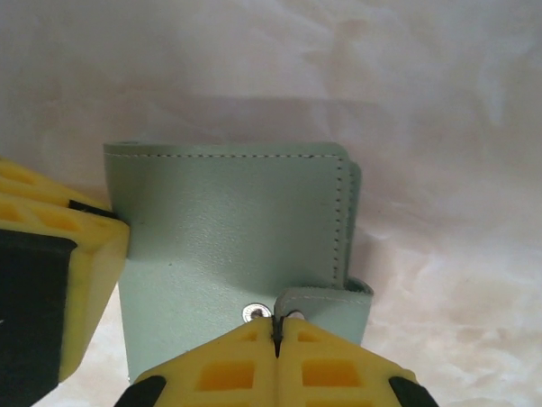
If I drew a straight line from the short closing strap at (x=323, y=294) to pixel (x=188, y=307), how long would it be? -> 4.3cm.
what is distance of the short closing strap at (x=323, y=294) to the camera -> 10.2cm.
In this picture, how far from the camera is pixel (x=130, y=245)? -> 11.0cm.
Along the viewing direction, how far away is pixel (x=85, y=266)? -> 7.3cm.
At what distance from the camera does pixel (x=453, y=152) appear? -> 11.2cm.
Need the farther of pixel (x=188, y=307) and pixel (x=304, y=336) from the camera. -> Pixel (x=188, y=307).
